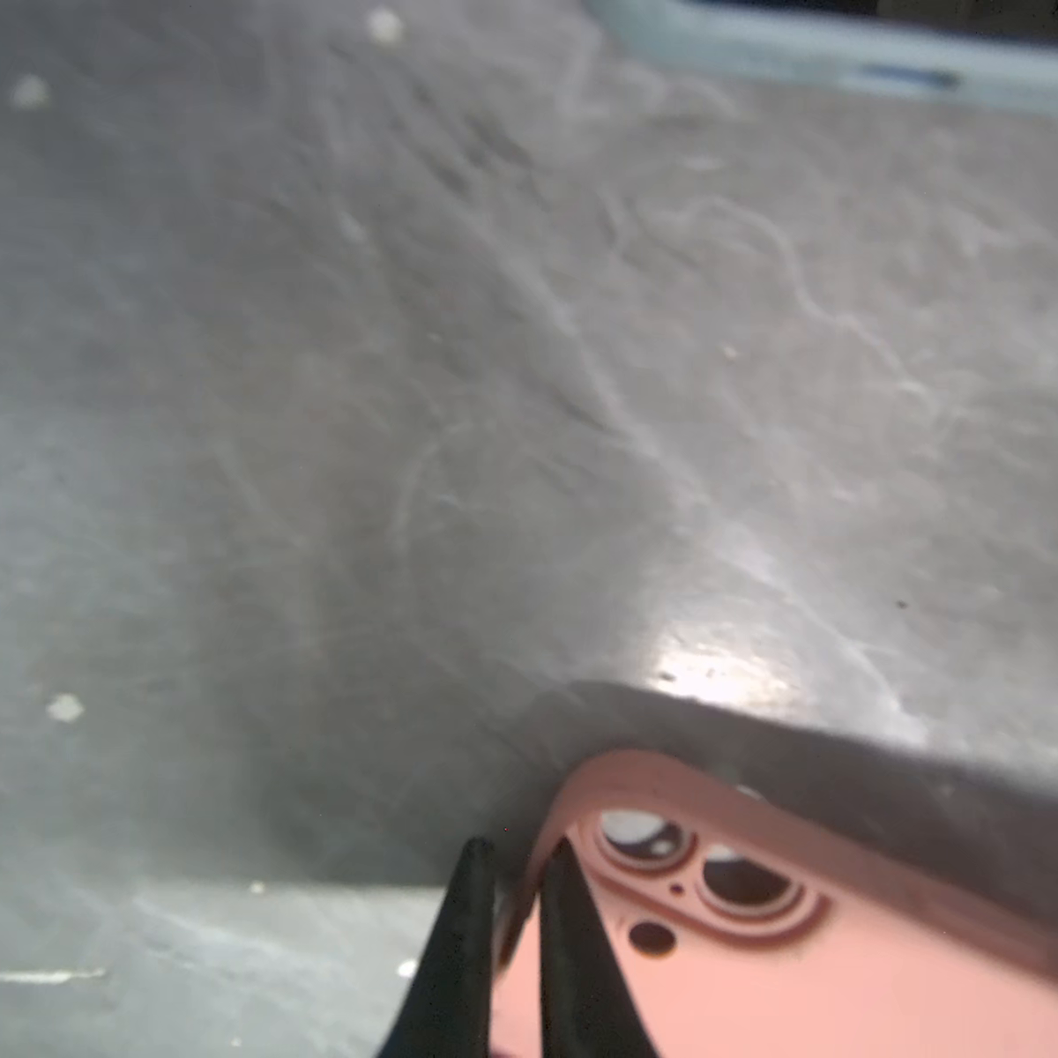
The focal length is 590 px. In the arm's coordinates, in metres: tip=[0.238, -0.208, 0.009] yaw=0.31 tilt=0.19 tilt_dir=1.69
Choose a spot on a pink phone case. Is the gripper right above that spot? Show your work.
Pink phone case: pixel (791, 945)
Spot straight below the gripper: (513, 871)
Gap right in the image ≈ 0.045 m
Gap up in the image ≈ -0.012 m
Image right, in the arm's axes = (cos(yaw), sin(yaw)) = (cos(0.31), sin(0.31)) = (0.952, 0.305)
Image up, in the arm's axes = (-sin(yaw), cos(yaw)) = (-0.305, 0.952)
Move = gap right × image right + gap up × image up = 0.045 × (0.952, 0.305) + (-0.012) × (-0.305, 0.952) = (0.046, 0.002) m
New position = tip + move = (0.238, -0.208) + (0.046, 0.002) = (0.284, -0.206) m
Length of the move = √(0.046² + 0.002²) = 0.046 m
Lined up (within 0.02 m)? 0.046 ≥ 0.02, so no
